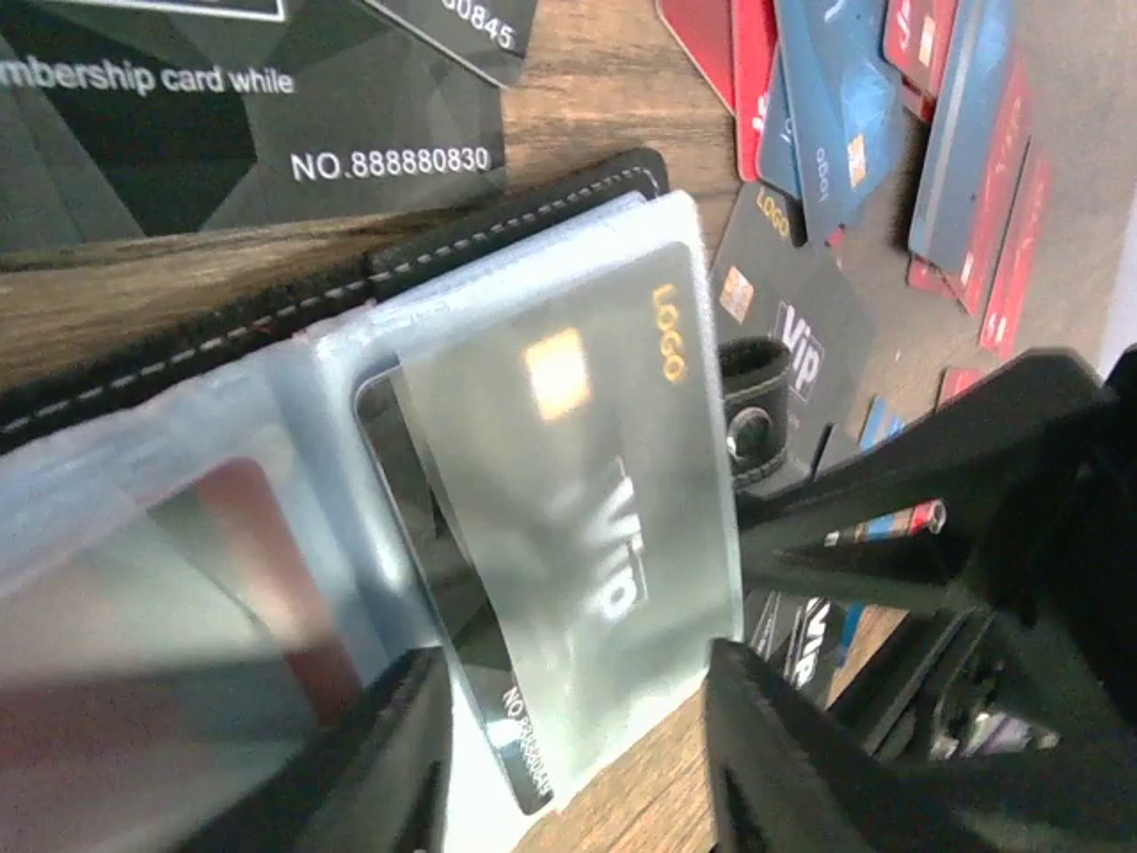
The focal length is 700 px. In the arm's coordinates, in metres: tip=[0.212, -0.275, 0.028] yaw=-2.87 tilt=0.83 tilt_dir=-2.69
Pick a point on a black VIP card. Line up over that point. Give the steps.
Black VIP card: pixel (167, 116)
Spot straight below the gripper: (521, 652)
Offset right in the picture ~ -0.032 m
Offset up in the picture ~ 0.071 m
Picture right, in the arm's axes = (cos(yaw), sin(yaw)) = (cos(-2.87), sin(-2.87)) = (-0.963, -0.268)
Picture up, in the arm's axes = (-sin(yaw), cos(yaw)) = (0.268, -0.963)
Move = offset right * picture right + offset up * picture up = -0.032 * (-0.963, -0.268) + 0.071 * (0.268, -0.963) = (0.050, -0.060) m
Goal = tip + move = (0.212, -0.275) + (0.050, -0.060) = (0.262, -0.335) m
Length of the move = sqrt(0.050**2 + (-0.060)**2) = 0.078 m
Lined up before the move (within 0.02 m)? 0.078 >= 0.02, so no
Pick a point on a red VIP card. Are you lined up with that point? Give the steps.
Red VIP card: pixel (1013, 276)
Spot straight below the gripper: (521, 652)
Offset right in the picture ~ 0.292 m
Offset up in the picture ~ 0.036 m
Picture right, in the arm's axes = (cos(yaw), sin(yaw)) = (cos(-2.87), sin(-2.87)) = (-0.963, -0.268)
Picture up, in the arm's axes = (-sin(yaw), cos(yaw)) = (0.268, -0.963)
Move = offset right * picture right + offset up * picture up = 0.292 * (-0.963, -0.268) + 0.036 * (0.268, -0.963) = (-0.272, -0.113) m
Goal = tip + move = (0.212, -0.275) + (-0.272, -0.113) = (-0.060, -0.388) m
Length of the move = sqrt((-0.272)**2 + (-0.113)**2) = 0.295 m
Lined up (within 0.02 m)? 0.295 >= 0.02, so no
